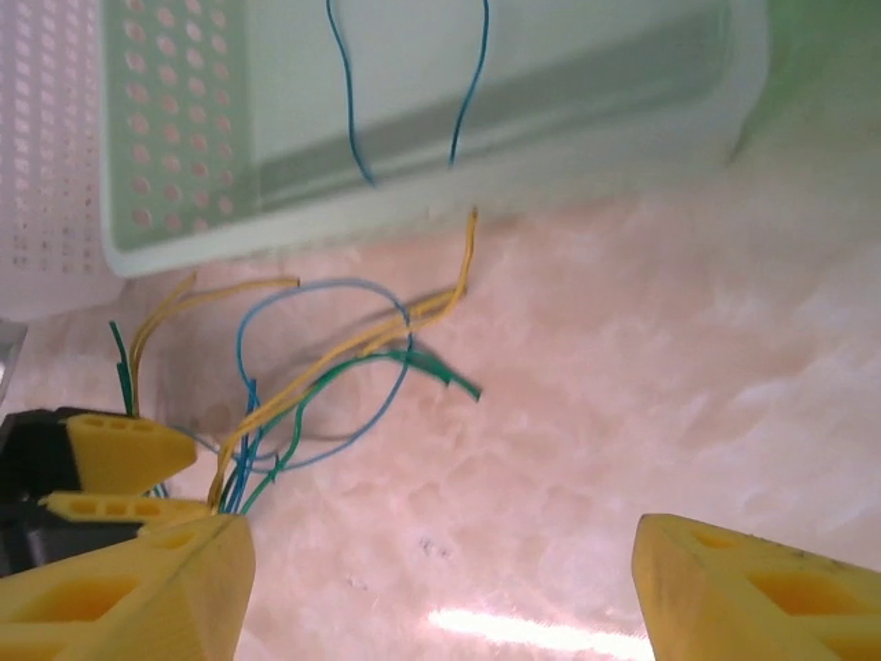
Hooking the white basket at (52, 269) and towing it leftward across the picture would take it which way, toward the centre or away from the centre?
Away from the centre
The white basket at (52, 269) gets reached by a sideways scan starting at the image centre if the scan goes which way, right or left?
Left
